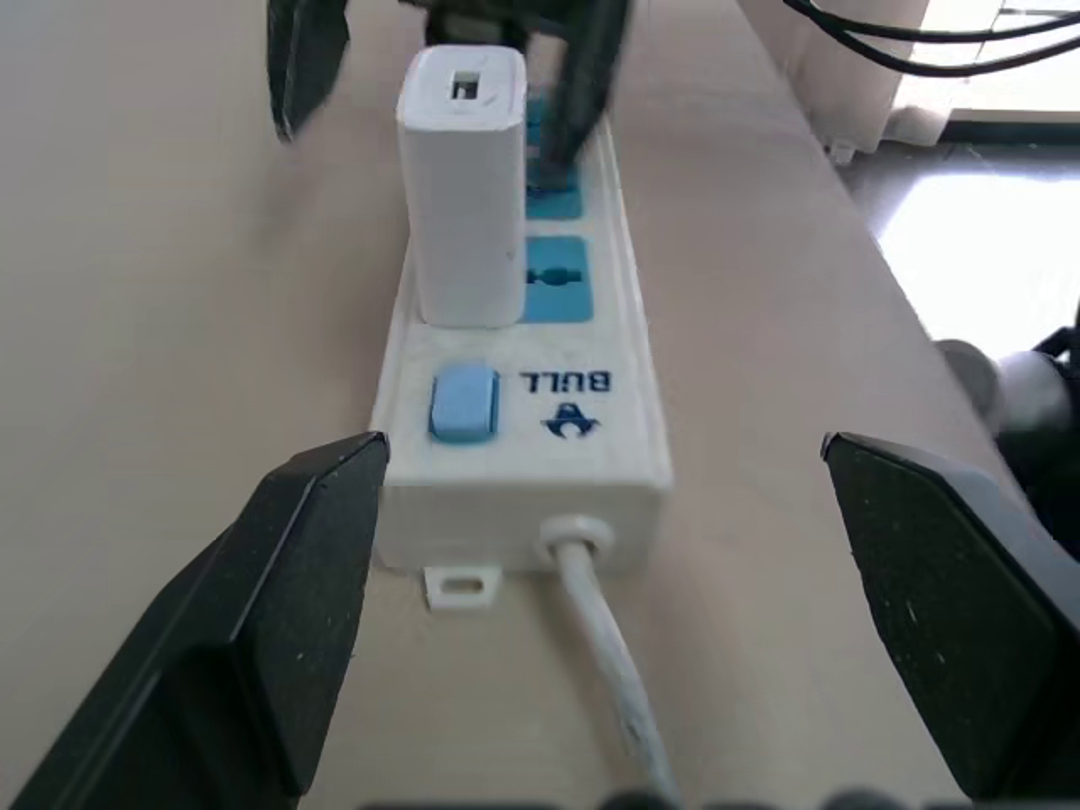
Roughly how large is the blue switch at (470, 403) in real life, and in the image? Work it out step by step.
Real span: about 1.3 cm
Endpoints: (431, 403), (498, 403)
Apparent span = 498 - 431 = 67 px
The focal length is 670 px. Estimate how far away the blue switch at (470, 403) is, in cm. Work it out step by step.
Distance from the camera = focal length * real span / apparent span = 670 * 1.3 / 67 = 13.0 cm
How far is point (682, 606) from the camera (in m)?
0.142
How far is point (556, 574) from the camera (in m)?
0.143
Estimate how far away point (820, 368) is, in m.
0.187
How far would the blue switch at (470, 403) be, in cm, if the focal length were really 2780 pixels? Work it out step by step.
Distance from the camera = focal length * real span / apparent span = 2780 * 1.3 / 67 = 53.9 cm
